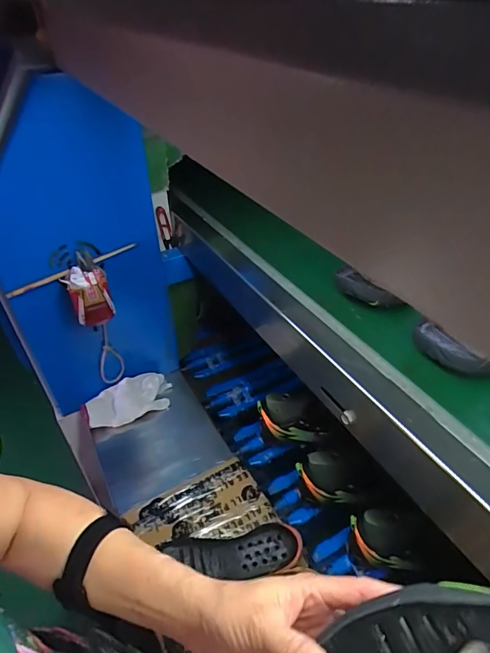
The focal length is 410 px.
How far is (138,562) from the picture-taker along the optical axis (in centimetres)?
32.6

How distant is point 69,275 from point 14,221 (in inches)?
29.57

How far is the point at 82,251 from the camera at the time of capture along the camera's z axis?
0.715 metres

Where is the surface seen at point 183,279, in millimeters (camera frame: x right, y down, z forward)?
(-127, -98, 853)

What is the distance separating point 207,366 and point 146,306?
247 mm

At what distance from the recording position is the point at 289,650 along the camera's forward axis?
0.230 metres

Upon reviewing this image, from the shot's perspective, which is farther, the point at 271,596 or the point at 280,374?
the point at 280,374

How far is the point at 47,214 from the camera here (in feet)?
3.848

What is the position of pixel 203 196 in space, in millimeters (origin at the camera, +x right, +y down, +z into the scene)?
(-94, -292, 921)

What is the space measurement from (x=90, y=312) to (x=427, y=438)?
0.560m

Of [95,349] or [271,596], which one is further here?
[95,349]

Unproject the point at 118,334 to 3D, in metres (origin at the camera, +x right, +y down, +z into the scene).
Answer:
(-0.271, 0.016, 0.879)

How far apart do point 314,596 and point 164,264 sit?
654 mm

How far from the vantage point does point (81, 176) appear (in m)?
0.923

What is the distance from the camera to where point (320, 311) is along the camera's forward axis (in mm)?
537

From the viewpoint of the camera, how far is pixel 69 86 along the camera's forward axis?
590 millimetres

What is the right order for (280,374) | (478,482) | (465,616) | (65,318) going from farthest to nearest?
(280,374) → (65,318) → (478,482) → (465,616)

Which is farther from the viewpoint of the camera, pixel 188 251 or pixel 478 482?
pixel 188 251

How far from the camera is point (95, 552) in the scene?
343 millimetres

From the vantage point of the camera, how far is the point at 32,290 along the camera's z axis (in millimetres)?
702

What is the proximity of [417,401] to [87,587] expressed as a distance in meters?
0.354

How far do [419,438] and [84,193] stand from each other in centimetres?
92.0

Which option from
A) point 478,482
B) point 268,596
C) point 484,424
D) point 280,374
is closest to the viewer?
point 268,596
